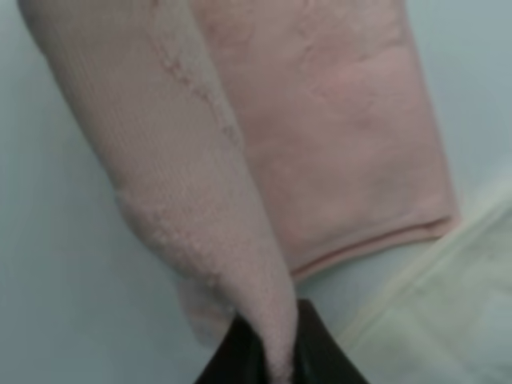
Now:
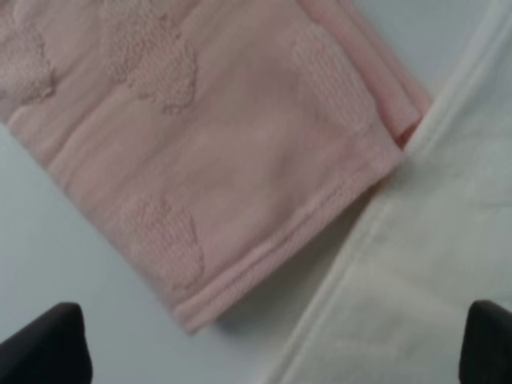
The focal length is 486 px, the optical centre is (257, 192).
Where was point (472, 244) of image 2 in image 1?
[492, 308]
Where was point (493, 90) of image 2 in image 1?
out of view
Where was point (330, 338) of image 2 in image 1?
[355, 360]
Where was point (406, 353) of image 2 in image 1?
out of view
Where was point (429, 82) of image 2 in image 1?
[496, 170]
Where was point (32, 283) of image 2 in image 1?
[92, 240]
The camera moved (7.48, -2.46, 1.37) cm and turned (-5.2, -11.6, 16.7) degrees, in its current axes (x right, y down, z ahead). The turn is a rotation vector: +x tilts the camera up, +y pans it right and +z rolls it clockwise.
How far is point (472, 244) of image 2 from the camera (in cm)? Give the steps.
Same point in image 1: (492, 308)
Lens distortion: small
Without the rotation = (492, 308) rotated by (5.2, 11.6, -16.7) degrees = (645, 179)
Disparity in x = 645 − 472 = 173 px
Pixels from centre = 645 − 257 = 388 px
Depth = (focal length × move right − pixels from centre × move ahead) / disparity = (486 × 7.48 − 388 × 1.37) / 173 = (3635.28 − 531.56) / 173 = 3103.72 / 173 = 17.9 cm
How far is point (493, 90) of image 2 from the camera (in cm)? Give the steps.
Same point in image 1: out of view, so can't triangulate
Depth ≈ 17.2 cm
